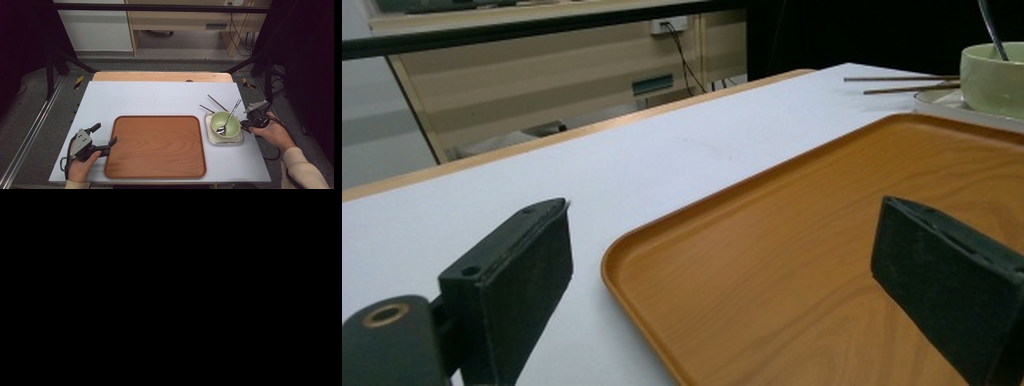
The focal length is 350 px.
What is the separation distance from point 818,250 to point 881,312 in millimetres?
52

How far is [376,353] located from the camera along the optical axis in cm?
4.8

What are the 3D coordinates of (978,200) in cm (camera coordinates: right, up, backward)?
(21.4, -0.6, -24.9)

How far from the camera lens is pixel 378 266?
23.7 cm

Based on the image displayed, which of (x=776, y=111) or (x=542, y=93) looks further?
(x=542, y=93)

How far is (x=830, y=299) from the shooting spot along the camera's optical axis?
18.3 cm

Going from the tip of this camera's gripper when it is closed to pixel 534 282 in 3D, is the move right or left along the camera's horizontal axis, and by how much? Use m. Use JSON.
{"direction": "left", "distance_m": 0.043}

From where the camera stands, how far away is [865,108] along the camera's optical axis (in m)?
0.44

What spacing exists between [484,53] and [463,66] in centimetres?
8.0

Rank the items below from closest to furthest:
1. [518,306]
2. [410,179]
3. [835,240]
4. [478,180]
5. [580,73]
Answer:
[518,306]
[835,240]
[478,180]
[410,179]
[580,73]

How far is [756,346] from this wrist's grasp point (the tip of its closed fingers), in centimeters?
8.7

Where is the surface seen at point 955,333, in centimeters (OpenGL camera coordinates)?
(5.6, -2.9, -7.1)

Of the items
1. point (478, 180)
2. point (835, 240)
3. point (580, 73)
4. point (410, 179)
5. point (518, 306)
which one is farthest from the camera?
point (580, 73)

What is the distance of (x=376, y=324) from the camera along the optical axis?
5.4 cm

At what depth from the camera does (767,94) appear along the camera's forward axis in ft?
1.73

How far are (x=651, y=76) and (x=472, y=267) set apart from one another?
1.58m

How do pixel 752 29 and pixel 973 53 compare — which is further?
pixel 752 29

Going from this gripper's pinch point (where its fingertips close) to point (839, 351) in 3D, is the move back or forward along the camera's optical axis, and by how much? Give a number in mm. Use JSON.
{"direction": "forward", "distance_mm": 45}

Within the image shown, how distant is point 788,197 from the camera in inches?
10.71

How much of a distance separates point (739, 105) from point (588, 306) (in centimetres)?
37.4

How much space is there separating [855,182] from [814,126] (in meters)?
0.14

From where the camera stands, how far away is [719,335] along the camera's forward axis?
17.0 cm

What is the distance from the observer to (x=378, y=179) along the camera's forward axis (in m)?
1.12

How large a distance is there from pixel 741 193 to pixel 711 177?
0.149 feet

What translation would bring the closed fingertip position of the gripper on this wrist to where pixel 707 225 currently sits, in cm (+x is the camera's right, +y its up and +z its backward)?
(0.8, -1.8, -13.6)

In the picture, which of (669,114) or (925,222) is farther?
(669,114)

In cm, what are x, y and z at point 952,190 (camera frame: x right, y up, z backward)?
(20.6, 0.1, -26.3)
